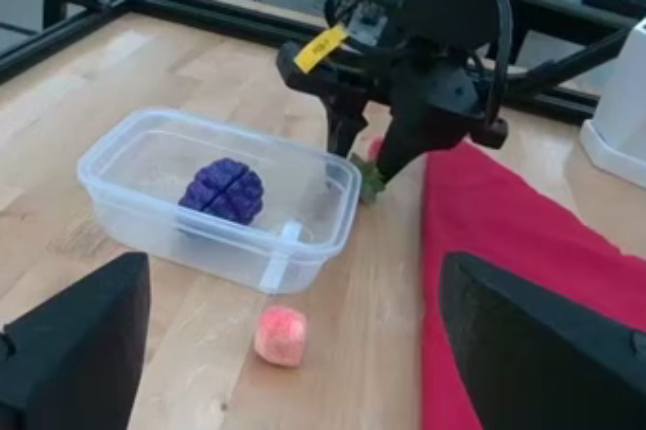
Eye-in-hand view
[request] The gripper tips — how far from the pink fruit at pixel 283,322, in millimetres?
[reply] 226 mm.
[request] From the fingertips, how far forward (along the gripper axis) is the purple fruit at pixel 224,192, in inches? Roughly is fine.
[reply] 11 in.
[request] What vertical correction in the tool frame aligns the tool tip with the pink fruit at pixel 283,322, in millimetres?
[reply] 129 mm down.
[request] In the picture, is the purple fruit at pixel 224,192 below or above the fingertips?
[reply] Above.
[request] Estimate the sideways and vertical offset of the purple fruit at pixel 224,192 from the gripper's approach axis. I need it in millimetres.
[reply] 24 mm left / 89 mm down.
